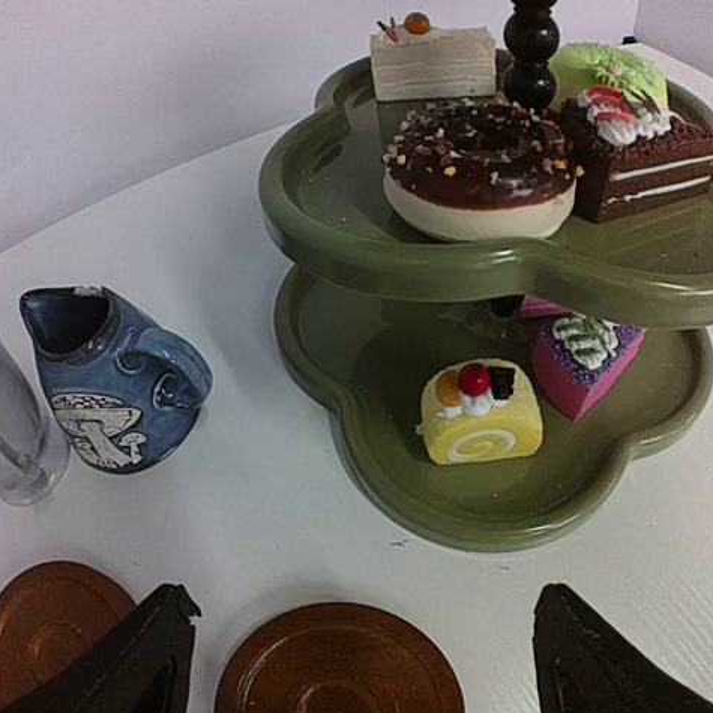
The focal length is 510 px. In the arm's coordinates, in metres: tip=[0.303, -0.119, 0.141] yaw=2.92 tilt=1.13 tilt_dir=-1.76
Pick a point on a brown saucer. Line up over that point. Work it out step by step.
Brown saucer: pixel (329, 661)
Where the gripper would land: (384, 665)
Offset right in the picture ~ -0.024 m
Offset up in the picture ~ 0.002 m
Picture right, in the arm's axes = (cos(yaw), sin(yaw)) = (cos(2.92), sin(2.92)) = (-0.976, 0.220)
Picture up, in the arm's axes = (-sin(yaw), cos(yaw)) = (-0.220, -0.976)
Move = offset right * picture right + offset up * picture up = -0.024 * (-0.976, 0.220) + 0.002 * (-0.220, -0.976) = (0.023, -0.007) m
New position = tip + move = (0.303, -0.119) + (0.023, -0.007) = (0.326, -0.126) m
Length of the move = sqrt(0.023**2 + (-0.007)**2) = 0.024 m
Lined up already (within 0.02 m)? 0.024 >= 0.02, so no
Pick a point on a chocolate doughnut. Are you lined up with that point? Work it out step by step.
Chocolate doughnut: pixel (479, 171)
Where the gripper would land: (384, 665)
Offset right in the picture ~ 0.036 m
Offset up in the picture ~ 0.118 m
Picture right, in the arm's axes = (cos(yaw), sin(yaw)) = (cos(2.92), sin(2.92)) = (-0.976, 0.220)
Picture up, in the arm's axes = (-sin(yaw), cos(yaw)) = (-0.220, -0.976)
Move = offset right * picture right + offset up * picture up = 0.036 * (-0.976, 0.220) + 0.118 * (-0.220, -0.976) = (-0.061, -0.107) m
New position = tip + move = (0.303, -0.119) + (-0.061, -0.107) = (0.242, -0.226) m
Length of the move = sqrt((-0.061)**2 + (-0.107)**2) = 0.123 m
Lined up (within 0.02 m)? 0.123 >= 0.02, so no
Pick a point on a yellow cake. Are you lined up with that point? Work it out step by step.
Yellow cake: pixel (479, 404)
Where the gripper would land: (384, 665)
Offset right in the picture ~ 0.045 m
Offset up in the picture ~ 0.105 m
Picture right, in the arm's axes = (cos(yaw), sin(yaw)) = (cos(2.92), sin(2.92)) = (-0.976, 0.220)
Picture up, in the arm's axes = (-sin(yaw), cos(yaw)) = (-0.220, -0.976)
Move = offset right * picture right + offset up * picture up = 0.045 * (-0.976, 0.220) + 0.105 * (-0.220, -0.976) = (-0.067, -0.093) m
New position = tip + move = (0.303, -0.119) + (-0.067, -0.093) = (0.236, -0.212) m
Length of the move = sqrt((-0.067)**2 + (-0.093)**2) = 0.115 m
Lined up (within 0.02 m)? 0.115 >= 0.02, so no
